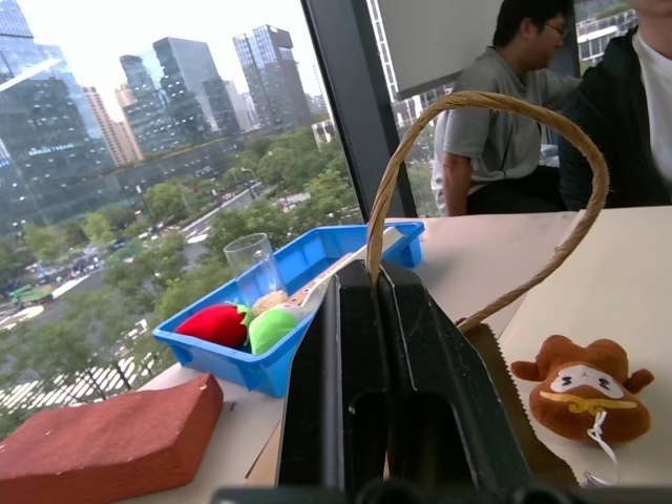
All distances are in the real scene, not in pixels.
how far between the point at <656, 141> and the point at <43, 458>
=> 102 centimetres
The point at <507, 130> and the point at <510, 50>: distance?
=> 23 centimetres
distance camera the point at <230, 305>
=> 54 centimetres
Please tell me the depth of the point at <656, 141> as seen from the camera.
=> 75 centimetres
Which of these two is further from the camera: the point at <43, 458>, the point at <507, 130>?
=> the point at <507, 130>
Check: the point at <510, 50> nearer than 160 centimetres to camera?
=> yes
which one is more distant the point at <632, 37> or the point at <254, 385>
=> the point at <632, 37>
